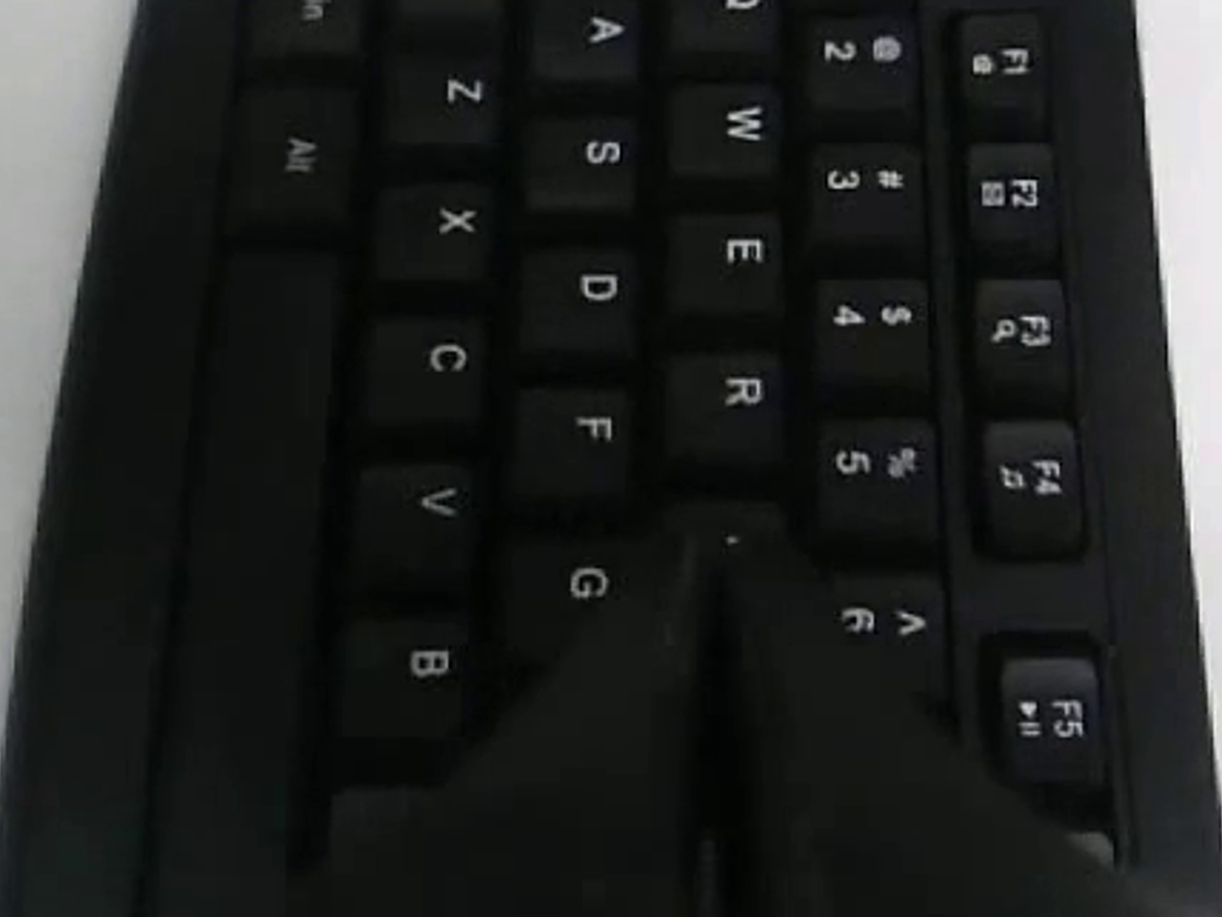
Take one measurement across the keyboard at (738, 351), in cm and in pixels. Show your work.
Real span: about 14.4 cm
Edges: (57, 422), (1161, 307)
Apparent span = sqrt((1161 - 57)^2 + (422 - 307)^2) = 1110 px
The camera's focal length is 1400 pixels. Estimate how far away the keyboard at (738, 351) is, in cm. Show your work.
Depth = focal length * real span / apparent span = 1400 * 14.4 / 1110 = 18.2 cm
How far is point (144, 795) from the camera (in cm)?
16.6
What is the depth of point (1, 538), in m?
0.190
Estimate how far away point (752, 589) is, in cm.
10.3
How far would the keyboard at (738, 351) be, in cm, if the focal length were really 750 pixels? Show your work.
Depth = focal length * real span / apparent span = 750 * 14.4 / 1110 = 9.7 cm
